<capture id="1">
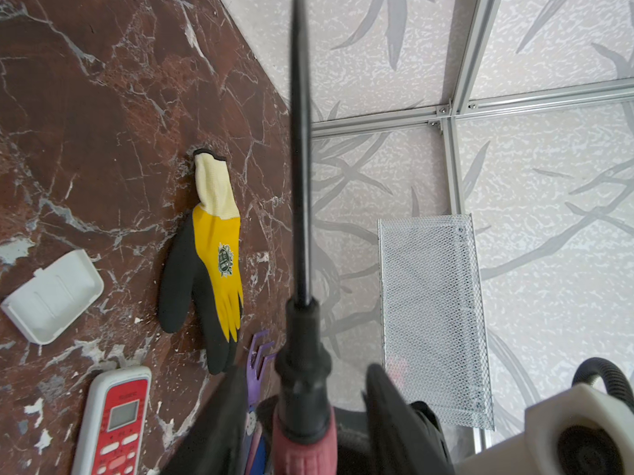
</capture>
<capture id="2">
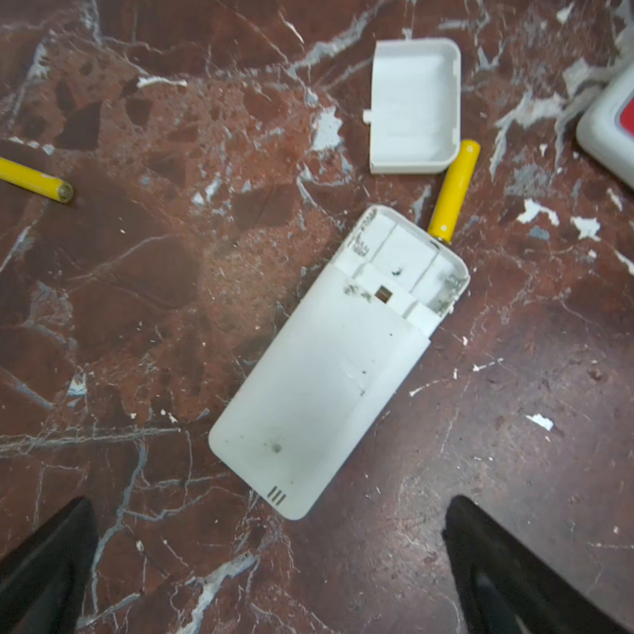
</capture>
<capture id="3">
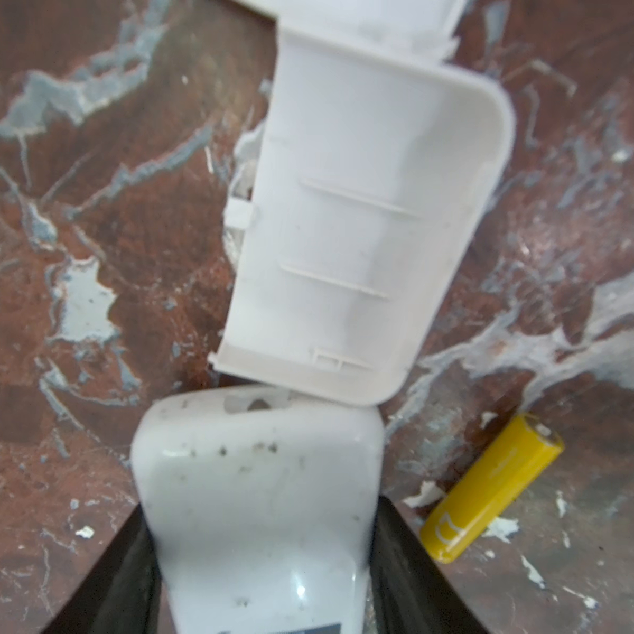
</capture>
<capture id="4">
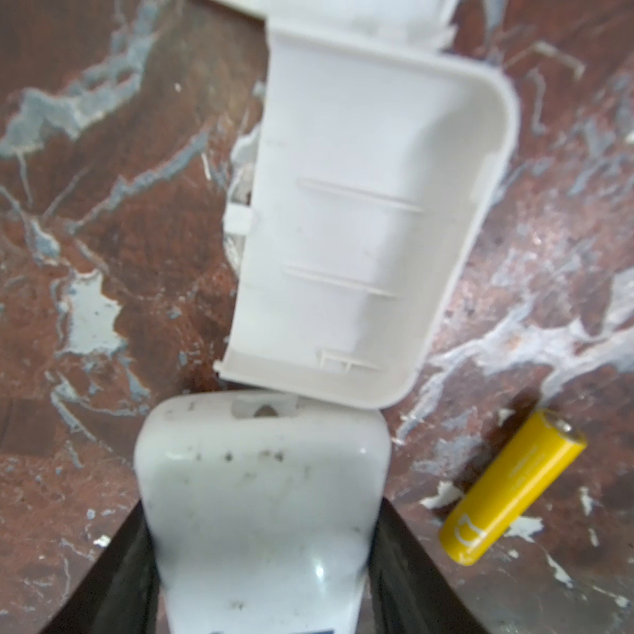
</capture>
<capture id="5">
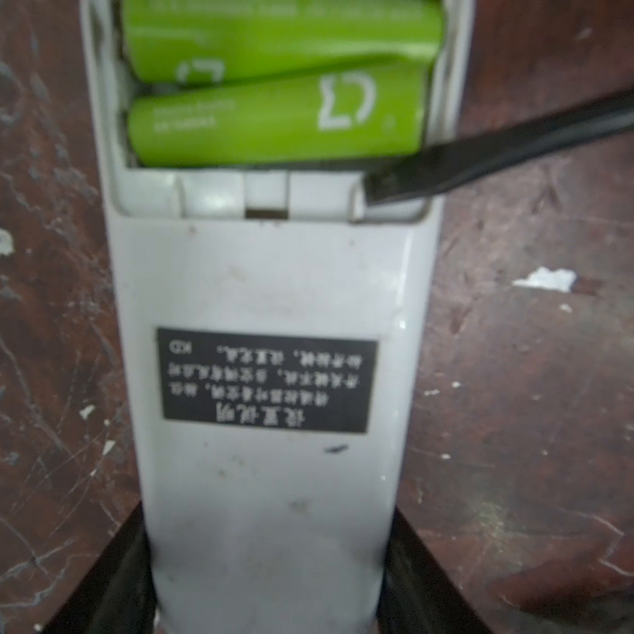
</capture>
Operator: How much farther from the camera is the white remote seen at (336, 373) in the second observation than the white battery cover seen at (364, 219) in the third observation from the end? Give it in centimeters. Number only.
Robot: 8.5
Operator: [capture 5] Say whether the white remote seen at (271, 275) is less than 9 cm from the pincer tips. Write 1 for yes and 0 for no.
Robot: 1
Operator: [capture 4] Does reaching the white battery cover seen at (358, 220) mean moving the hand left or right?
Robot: right
